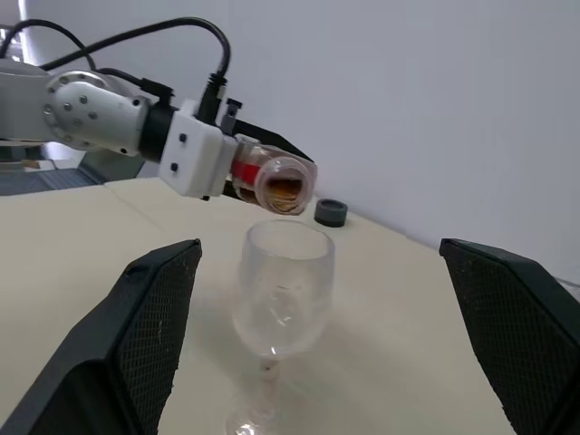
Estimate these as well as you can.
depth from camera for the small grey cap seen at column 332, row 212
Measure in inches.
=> Approximately 25.7 in.
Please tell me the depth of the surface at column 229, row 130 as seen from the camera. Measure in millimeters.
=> Approximately 253 mm.
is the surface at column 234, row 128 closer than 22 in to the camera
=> Yes.
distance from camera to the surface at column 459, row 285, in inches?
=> Approximately 3.7 in.
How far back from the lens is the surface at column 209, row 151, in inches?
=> Approximately 9.0 in.
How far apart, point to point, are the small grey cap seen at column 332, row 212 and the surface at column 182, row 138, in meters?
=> Approximately 0.447 m.
